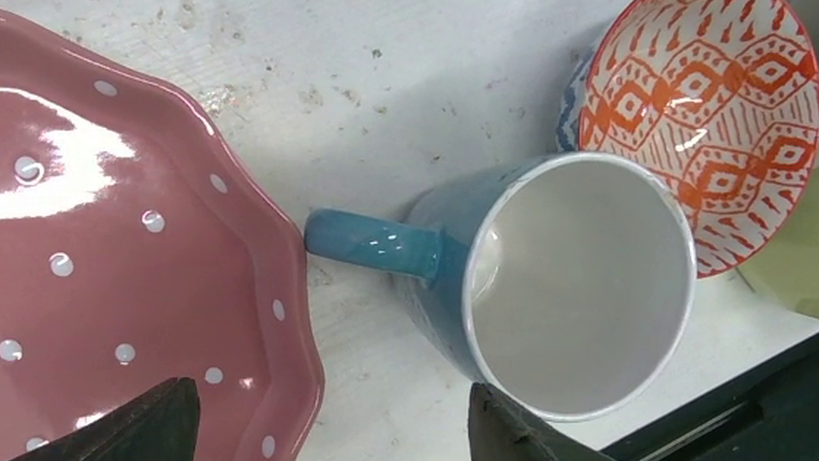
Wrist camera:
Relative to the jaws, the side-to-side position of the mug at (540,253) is 8.1 centimeters to the right.
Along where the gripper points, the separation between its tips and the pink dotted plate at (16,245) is 5.6 centimeters.
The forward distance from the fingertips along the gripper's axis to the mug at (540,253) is 10.7 centimeters.
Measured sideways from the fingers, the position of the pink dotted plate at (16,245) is 9.7 centimeters to the left.
